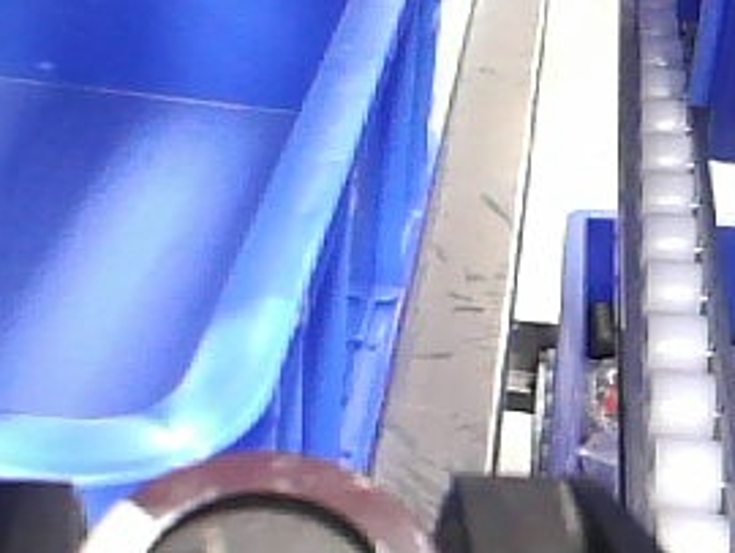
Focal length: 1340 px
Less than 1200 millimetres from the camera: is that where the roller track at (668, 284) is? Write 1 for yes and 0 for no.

1

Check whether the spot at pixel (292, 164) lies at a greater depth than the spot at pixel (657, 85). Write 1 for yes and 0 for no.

0

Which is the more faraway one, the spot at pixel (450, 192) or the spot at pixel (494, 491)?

That would be the spot at pixel (450, 192).

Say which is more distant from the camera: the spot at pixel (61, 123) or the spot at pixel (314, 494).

That's the spot at pixel (61, 123).

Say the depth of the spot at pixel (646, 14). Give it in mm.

Somewhere near 806 millimetres.

